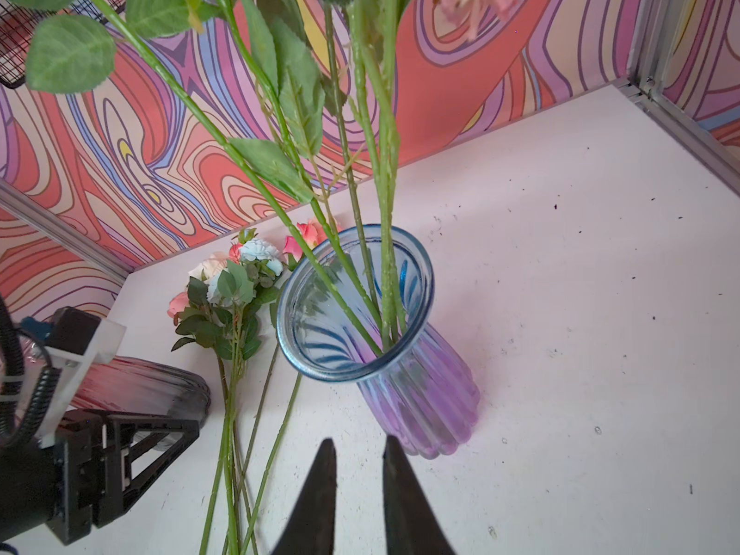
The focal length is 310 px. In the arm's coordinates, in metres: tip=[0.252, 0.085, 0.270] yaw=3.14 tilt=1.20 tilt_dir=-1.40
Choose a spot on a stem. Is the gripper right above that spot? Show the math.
Stem: at (280, 434)
Going straight down, the gripper lands at: (469, 515)
Offset right in the picture ≈ -0.210 m
Offset up in the picture ≈ 0.086 m
Picture right, in the arm's axes = (cos(yaw), sin(yaw)) = (cos(3.14), sin(3.14)) = (-1.000, 0.002)
Picture up, in the arm's axes = (-sin(yaw), cos(yaw)) = (-0.002, -1.000)
Move = offset right × picture right + offset up × picture up = -0.210 × (-1.000, 0.002) + 0.086 × (-0.002, -1.000) = (0.210, -0.086) m
New position = tip + move = (0.252, 0.085) + (0.210, -0.086) = (0.462, -0.001) m
Length of the move = √(0.210² + (-0.086)²) = 0.227 m
Lined up (within 0.02 m)? 0.227 ≥ 0.02, so no
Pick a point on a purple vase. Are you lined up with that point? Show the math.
Purple vase: at (419, 390)
Going straight down, the gripper lands at: (469, 515)
Offset right in the picture ≈ -0.002 m
Offset up in the picture ≈ 0.062 m
Picture right, in the arm's axes = (cos(yaw), sin(yaw)) = (cos(3.14), sin(3.14)) = (-1.000, 0.002)
Picture up, in the arm's axes = (-sin(yaw), cos(yaw)) = (-0.002, -1.000)
Move = offset right × picture right + offset up × picture up = -0.002 × (-1.000, 0.002) + 0.062 × (-0.002, -1.000) = (0.002, -0.062) m
New position = tip + move = (0.252, 0.085) + (0.002, -0.062) = (0.254, 0.023) m
Length of the move = √(0.002² + (-0.062)²) = 0.062 m
Lined up (within 0.02 m)? 0.062 ≥ 0.02, so no
